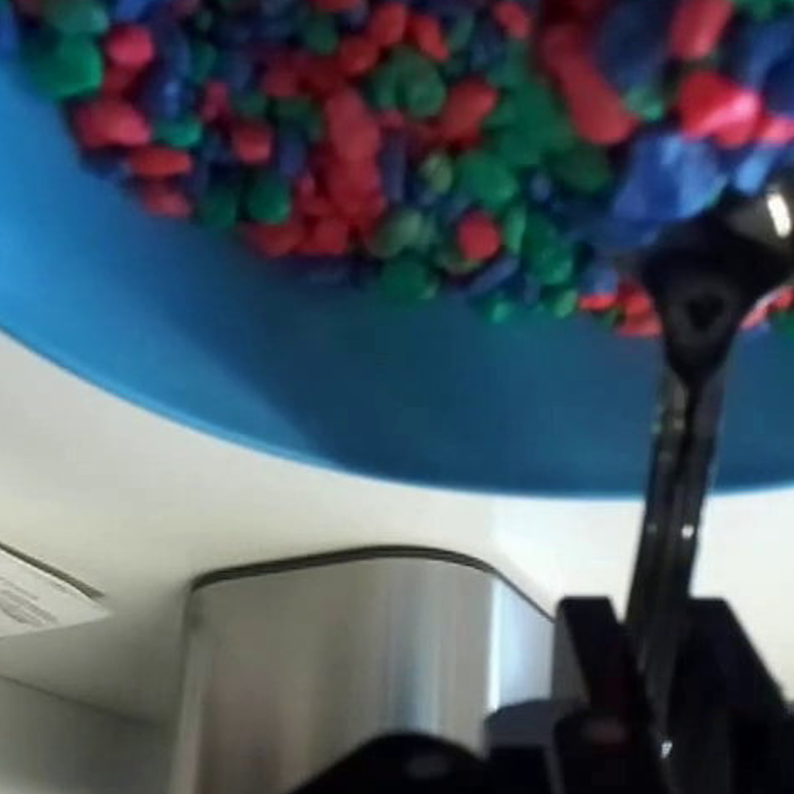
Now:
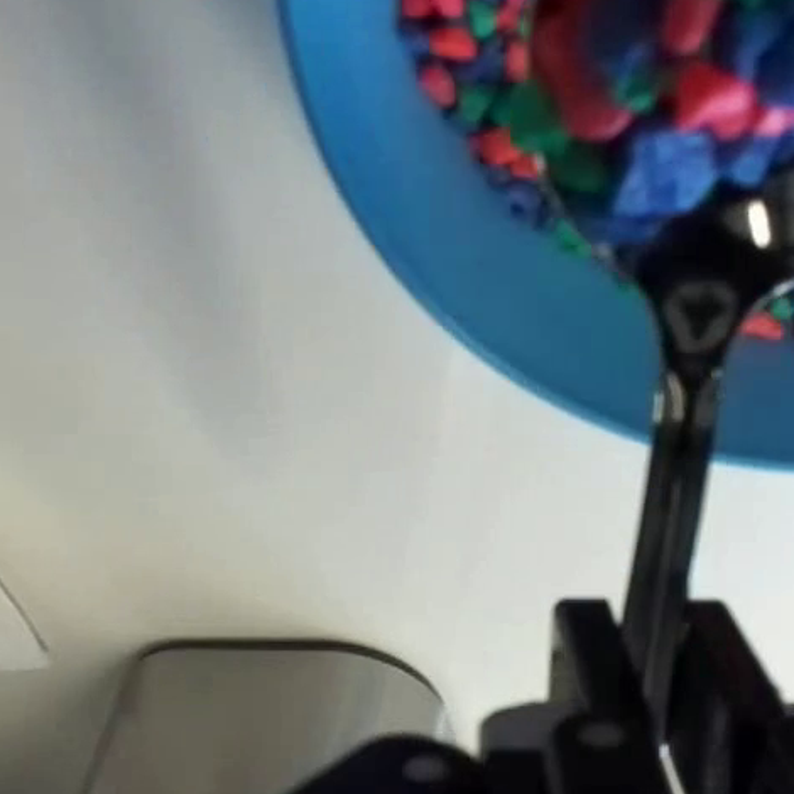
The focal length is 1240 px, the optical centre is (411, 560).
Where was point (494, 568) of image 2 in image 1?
hidden
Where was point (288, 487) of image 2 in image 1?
hidden
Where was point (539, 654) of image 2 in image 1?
[580, 525]
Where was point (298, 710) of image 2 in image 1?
[350, 628]
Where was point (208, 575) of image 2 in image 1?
[221, 523]
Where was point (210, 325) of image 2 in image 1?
hidden
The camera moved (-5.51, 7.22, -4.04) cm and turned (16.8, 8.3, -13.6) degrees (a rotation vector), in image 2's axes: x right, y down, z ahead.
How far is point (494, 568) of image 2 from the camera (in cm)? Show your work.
In image 1: hidden, so can't triangulate
Depth: about 37.0 cm
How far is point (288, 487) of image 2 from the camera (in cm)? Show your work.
In image 1: hidden, so can't triangulate
Depth: about 35.9 cm
